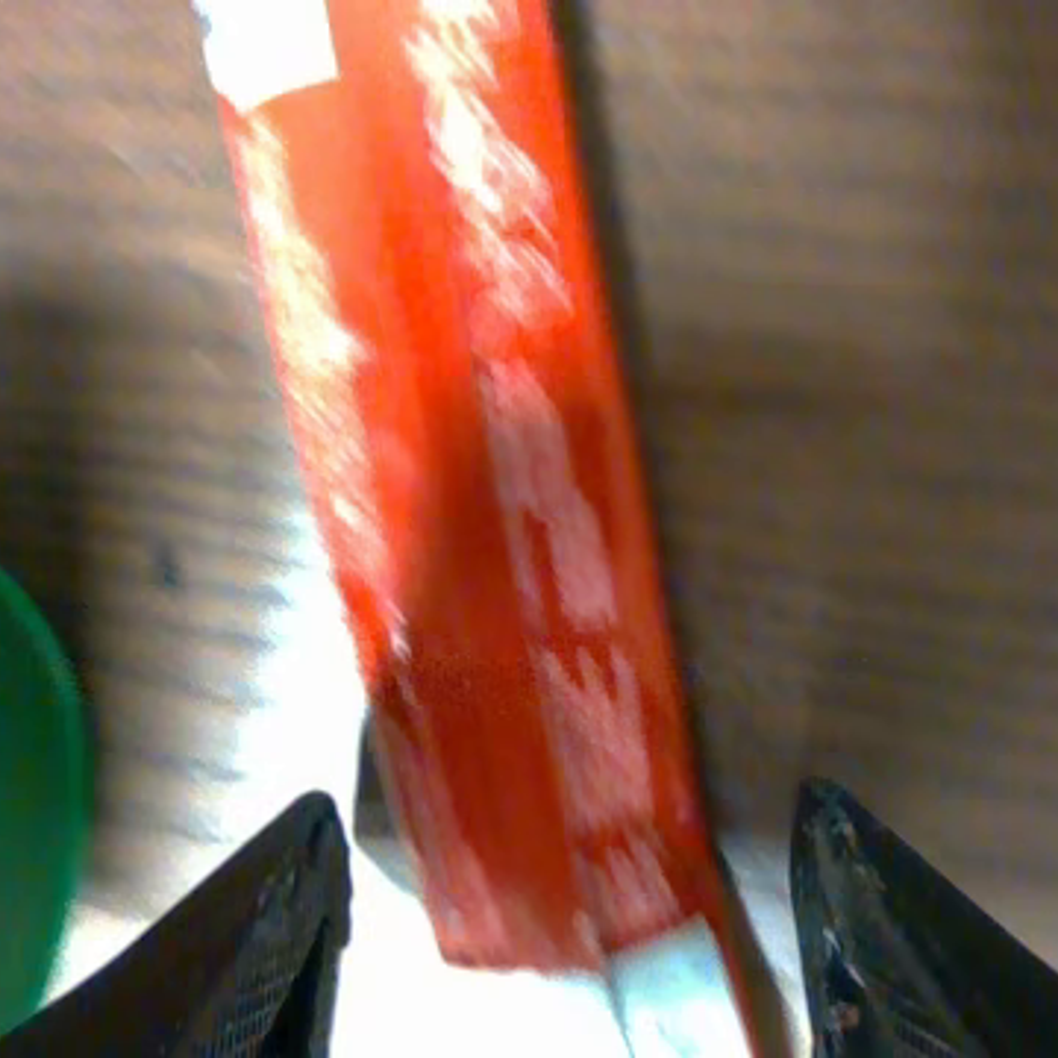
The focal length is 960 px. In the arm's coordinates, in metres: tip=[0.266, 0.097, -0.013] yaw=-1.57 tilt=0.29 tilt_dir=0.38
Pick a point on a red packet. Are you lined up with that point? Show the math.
Red packet: pixel (398, 107)
Going straight down, the gripper lands at: (553, 874)
Gap right in the image ≈ -0.012 m
Gap up in the image ≈ 0.070 m
Image right, in the arm's axes = (cos(yaw), sin(yaw)) = (cos(-1.57), sin(-1.57)) = (0.001, -1.000)
Image up, in the arm's axes = (-sin(yaw), cos(yaw)) = (1.000, 0.001)
Move = gap right * image right + gap up * image up = -0.012 * (0.001, -1.000) + 0.070 * (1.000, 0.001) = (0.070, 0.012) m
New position = tip + move = (0.266, 0.097) + (0.070, 0.012) = (0.336, 0.109) m
Distance to move = sqrt(0.070^2 + 0.012^2) = 0.071 m
Lined up (within 0.02 m)? 0.071 >= 0.02, so no
